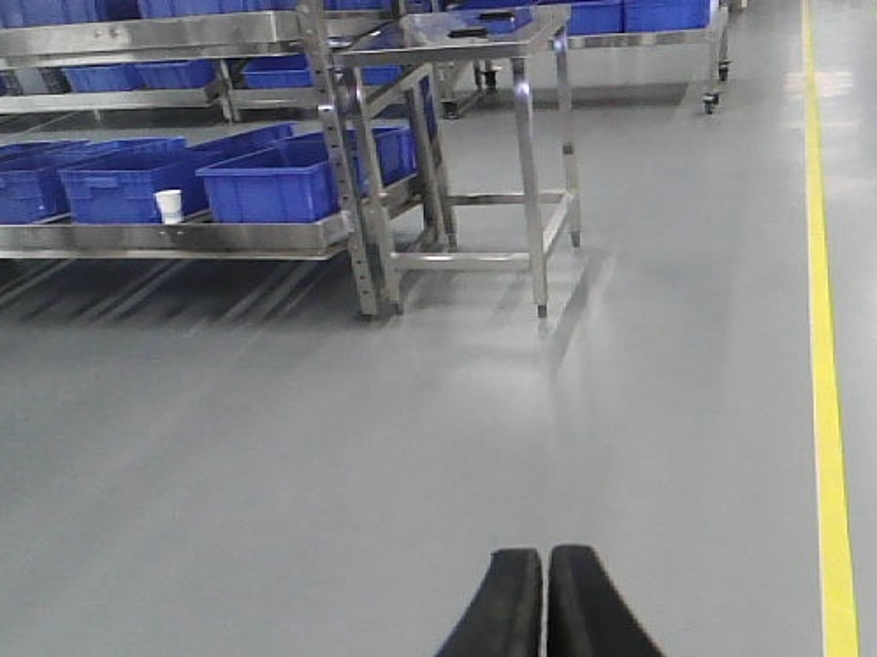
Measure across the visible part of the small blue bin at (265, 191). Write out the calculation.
Physical size: about 35.2 cm
Edges: (212, 207), (330, 173)
Apparent size = sqrt((330 - 212)^2 + (207 - 173)^2) = 123 px
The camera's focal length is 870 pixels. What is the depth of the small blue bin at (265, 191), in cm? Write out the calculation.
Depth = focal length * physical size / apparent size = 870 * 35.2 / 123 = 249.0 cm
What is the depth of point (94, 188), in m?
2.609
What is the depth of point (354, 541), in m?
1.758
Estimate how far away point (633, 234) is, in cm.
308.8
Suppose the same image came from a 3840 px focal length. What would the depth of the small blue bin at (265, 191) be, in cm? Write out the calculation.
Depth = focal length * physical size / apparent size = 3840 * 35.2 / 123 = 1098.9 cm
